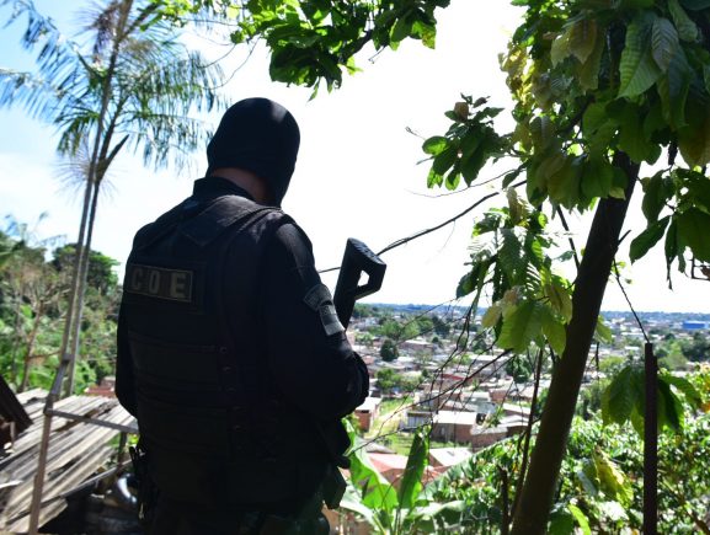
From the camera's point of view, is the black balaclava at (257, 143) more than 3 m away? No
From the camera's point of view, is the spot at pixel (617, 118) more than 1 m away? Yes
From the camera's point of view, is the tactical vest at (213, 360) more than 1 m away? Yes
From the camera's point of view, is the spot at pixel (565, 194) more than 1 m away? Yes
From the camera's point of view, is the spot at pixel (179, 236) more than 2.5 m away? No
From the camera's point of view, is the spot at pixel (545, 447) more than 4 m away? No
